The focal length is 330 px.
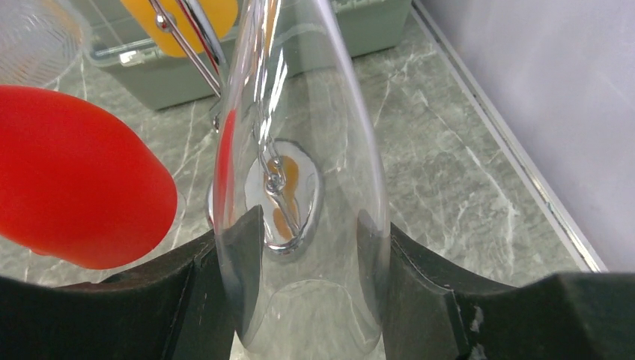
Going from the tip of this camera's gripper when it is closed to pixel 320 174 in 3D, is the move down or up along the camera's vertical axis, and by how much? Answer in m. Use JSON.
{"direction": "up", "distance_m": 0.020}

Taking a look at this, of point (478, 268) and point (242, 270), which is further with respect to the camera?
point (478, 268)

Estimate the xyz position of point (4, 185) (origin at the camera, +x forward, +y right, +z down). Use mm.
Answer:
(123, -122, 3)

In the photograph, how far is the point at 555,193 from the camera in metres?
0.390

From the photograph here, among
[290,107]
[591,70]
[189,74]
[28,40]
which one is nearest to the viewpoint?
[290,107]

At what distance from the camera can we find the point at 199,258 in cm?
9.0

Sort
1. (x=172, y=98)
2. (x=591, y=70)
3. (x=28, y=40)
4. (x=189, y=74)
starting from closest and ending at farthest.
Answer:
1. (x=28, y=40)
2. (x=591, y=70)
3. (x=189, y=74)
4. (x=172, y=98)

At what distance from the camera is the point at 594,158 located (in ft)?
1.158

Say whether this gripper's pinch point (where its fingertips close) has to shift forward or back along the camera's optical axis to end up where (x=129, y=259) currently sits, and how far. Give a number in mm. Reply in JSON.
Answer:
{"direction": "forward", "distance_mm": 42}

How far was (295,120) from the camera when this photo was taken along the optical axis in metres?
0.101

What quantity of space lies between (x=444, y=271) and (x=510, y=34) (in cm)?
45.6

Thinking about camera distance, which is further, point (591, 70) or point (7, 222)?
point (591, 70)

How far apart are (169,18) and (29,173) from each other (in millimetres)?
146

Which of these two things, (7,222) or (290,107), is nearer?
(290,107)

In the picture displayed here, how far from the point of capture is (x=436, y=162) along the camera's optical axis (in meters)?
0.410

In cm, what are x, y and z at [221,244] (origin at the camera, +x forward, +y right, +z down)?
(10.2, -3.2, 2.1)

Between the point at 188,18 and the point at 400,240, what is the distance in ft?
0.486

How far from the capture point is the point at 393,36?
483 millimetres

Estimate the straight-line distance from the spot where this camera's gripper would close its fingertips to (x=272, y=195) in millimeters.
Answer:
49

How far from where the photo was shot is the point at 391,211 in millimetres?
384

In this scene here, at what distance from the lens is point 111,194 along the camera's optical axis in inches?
6.23

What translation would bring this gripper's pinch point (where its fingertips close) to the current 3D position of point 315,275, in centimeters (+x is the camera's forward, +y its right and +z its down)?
(-4.0, 0.3, 1.4)

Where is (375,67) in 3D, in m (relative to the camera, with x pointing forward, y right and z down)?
(0.495, 0.080, -0.169)

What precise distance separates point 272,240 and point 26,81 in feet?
0.616

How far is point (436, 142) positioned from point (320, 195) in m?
0.355

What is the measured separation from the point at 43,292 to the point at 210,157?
1.375 feet

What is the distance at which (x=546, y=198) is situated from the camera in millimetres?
383
